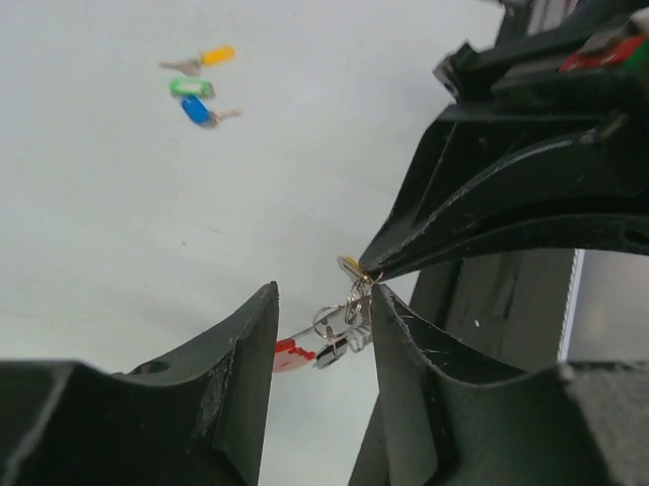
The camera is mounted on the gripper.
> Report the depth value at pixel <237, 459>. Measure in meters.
Roughly 0.08 meters from the viewpoint.
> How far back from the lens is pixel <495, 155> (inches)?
Pixel <495, 155> sits about 6 inches away.
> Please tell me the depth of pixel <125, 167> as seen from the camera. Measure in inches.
Depth: 18 inches.
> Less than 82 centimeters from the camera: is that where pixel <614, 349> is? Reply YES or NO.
YES
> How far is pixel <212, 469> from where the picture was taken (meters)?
Roughly 0.07 meters.
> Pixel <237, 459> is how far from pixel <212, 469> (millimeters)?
roughly 10 millimeters
